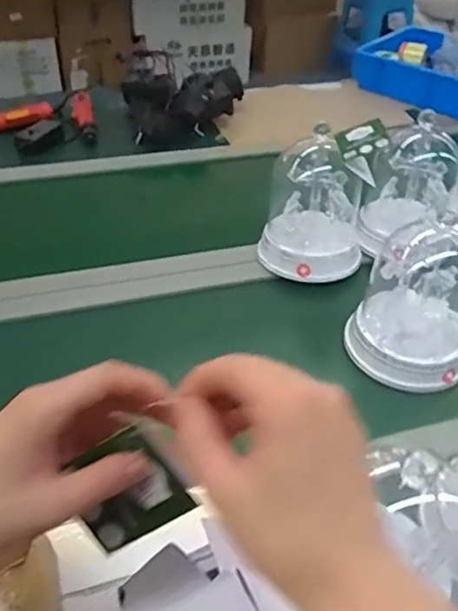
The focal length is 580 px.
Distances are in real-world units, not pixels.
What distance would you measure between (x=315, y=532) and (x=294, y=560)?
0.047ft

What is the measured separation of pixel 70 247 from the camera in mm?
1251

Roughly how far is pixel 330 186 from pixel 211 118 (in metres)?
0.466

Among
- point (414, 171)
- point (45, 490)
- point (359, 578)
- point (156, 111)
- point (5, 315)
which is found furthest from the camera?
point (156, 111)

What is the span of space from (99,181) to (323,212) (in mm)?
492

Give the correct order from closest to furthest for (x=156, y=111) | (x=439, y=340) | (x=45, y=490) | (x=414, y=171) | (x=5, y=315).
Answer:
(x=45, y=490) < (x=439, y=340) < (x=5, y=315) < (x=414, y=171) < (x=156, y=111)

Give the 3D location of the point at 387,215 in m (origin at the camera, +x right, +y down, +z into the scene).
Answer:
(0.257, -0.147, 0.946)

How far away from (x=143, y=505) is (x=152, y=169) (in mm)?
904

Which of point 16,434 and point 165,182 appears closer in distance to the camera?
point 16,434

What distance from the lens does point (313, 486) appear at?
246 millimetres

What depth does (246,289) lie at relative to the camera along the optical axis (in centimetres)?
87.0

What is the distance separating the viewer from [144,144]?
1.174 meters

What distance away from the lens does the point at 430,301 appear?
2.444 feet

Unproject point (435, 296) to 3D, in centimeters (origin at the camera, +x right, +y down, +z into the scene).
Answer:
(26.0, -1.2, 73.9)

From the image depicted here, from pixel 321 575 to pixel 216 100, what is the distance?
109.6 cm

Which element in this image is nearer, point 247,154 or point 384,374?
point 384,374

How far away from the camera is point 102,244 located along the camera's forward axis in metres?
1.276

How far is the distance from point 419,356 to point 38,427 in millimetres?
518

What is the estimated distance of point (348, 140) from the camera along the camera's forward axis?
75.8 cm

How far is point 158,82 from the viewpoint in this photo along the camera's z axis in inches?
46.16

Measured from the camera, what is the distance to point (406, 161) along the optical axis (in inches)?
34.90

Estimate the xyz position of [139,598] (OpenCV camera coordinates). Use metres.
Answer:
(-0.064, 0.208, 0.415)
